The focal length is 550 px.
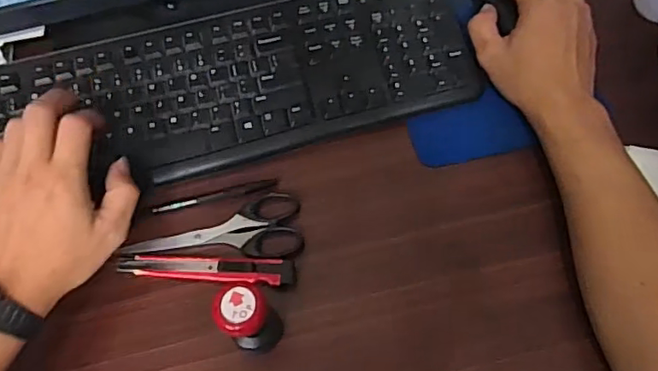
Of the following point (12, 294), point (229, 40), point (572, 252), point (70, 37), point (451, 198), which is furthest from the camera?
point (70, 37)

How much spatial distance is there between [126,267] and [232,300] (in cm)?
13.6

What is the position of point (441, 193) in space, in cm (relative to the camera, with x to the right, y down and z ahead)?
(9.6, 0.7, 47.4)

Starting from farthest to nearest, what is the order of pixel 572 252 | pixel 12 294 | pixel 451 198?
1. pixel 451 198
2. pixel 572 252
3. pixel 12 294

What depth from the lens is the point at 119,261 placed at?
1.491 ft

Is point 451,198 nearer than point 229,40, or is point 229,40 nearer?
point 451,198

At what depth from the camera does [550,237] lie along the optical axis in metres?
0.436

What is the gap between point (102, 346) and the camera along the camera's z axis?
430mm

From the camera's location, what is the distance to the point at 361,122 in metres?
0.490

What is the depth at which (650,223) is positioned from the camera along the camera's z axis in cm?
38.3

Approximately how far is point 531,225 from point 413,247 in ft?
0.313

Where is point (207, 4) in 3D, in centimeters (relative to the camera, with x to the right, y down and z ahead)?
(-12.7, -18.8, 57.6)

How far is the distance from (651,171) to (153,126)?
0.416 m

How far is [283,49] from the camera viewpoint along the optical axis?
1.681 feet

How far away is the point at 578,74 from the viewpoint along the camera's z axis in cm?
45.4

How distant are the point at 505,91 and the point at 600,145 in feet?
0.301

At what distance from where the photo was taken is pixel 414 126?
0.495 meters

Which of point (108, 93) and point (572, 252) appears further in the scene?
point (108, 93)

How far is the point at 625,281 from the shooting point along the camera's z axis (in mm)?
372

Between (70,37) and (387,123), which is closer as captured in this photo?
(387,123)

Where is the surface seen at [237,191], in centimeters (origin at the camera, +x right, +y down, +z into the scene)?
(-7.8, 0.5, 47.7)

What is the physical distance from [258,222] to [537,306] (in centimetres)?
23.0

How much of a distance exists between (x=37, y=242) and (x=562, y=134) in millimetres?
397
